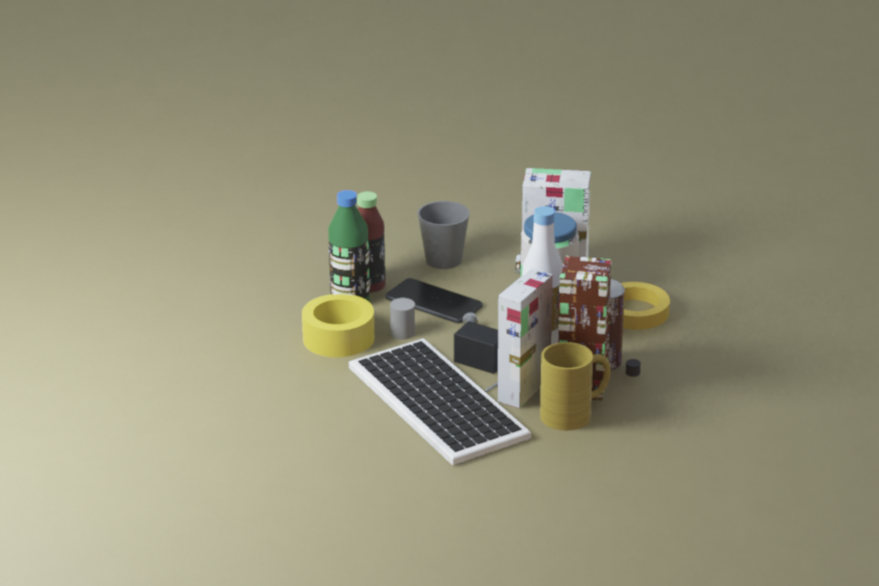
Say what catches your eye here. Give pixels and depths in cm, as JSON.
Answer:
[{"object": "cylinder", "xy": [402, 319], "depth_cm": 334.1}]

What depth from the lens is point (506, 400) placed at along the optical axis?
3.195 metres

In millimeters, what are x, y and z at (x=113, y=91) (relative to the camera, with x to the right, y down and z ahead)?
(-618, -383, 4154)

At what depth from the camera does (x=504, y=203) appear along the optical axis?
147.50 inches

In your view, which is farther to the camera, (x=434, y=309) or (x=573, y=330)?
(x=434, y=309)

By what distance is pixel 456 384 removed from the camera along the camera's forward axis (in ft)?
10.572

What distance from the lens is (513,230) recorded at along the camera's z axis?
366.4cm

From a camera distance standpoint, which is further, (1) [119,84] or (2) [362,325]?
(1) [119,84]

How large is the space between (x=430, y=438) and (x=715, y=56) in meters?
1.461

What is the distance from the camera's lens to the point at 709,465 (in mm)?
3061

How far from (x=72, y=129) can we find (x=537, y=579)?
5.143 feet

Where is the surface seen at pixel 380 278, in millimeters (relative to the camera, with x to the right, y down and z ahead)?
(-94, -23, 3481)

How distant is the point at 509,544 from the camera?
2904 mm

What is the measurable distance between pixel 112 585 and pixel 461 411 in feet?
1.948

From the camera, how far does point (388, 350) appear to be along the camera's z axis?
3306 millimetres

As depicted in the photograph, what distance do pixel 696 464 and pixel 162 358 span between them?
2.727 ft

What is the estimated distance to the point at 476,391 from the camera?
10.496 ft

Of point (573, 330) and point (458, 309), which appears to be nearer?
point (573, 330)
